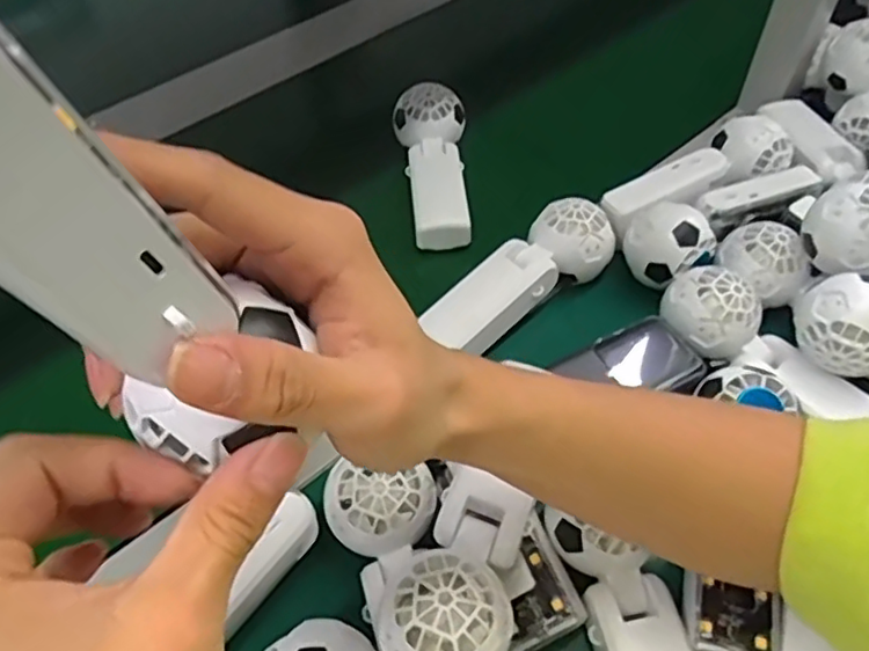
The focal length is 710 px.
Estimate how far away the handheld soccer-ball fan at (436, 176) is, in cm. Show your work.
Edge pixels: (424, 82), (443, 251)
Actual span ≈ 14.5 cm
Apparent span = √((443 − 424)² + (251 − 82)²) = 170 px
Distance = focal length × actual span / apparent span = 710 × 14.5 / 170 = 60.6 cm
